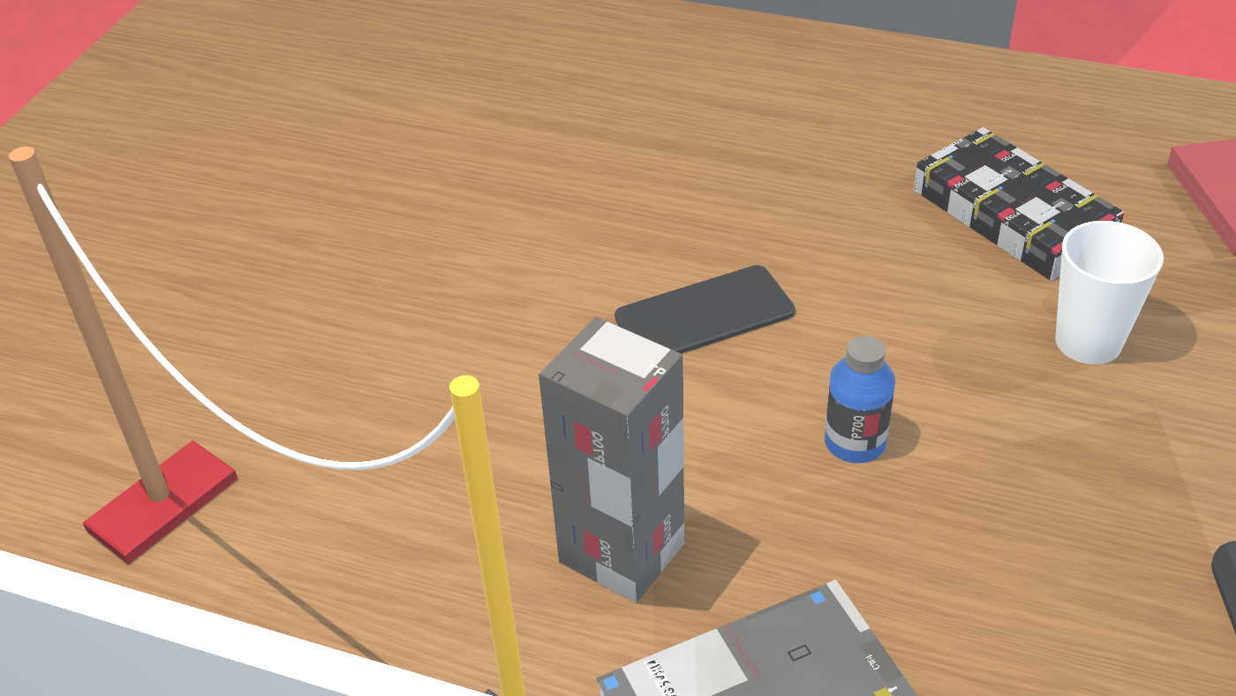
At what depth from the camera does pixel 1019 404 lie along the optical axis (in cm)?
121.7

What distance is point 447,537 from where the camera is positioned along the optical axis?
3.726ft

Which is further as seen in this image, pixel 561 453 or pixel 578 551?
pixel 578 551

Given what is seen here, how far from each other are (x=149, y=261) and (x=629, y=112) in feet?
1.724

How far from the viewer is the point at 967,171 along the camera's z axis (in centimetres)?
139.2

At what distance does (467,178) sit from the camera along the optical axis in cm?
147.5

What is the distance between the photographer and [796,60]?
5.284ft

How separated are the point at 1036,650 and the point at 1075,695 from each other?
43 mm

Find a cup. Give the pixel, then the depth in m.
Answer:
(1099, 302), 1.187 m

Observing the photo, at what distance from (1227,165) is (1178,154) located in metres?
0.047

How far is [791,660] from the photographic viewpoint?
101.2 cm

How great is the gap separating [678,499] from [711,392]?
0.186m

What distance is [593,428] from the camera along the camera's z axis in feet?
3.182

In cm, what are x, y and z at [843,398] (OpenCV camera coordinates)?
(18.0, 4.0, 113.2)

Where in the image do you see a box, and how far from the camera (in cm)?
(615, 456), 97.5 cm

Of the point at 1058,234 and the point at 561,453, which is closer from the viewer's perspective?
the point at 561,453

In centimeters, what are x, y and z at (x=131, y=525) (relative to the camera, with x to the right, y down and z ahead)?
(-38.9, 14.2, 113.7)

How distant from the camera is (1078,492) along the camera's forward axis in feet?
3.755

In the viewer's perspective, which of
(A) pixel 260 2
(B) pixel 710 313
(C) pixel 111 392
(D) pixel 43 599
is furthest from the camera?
(A) pixel 260 2
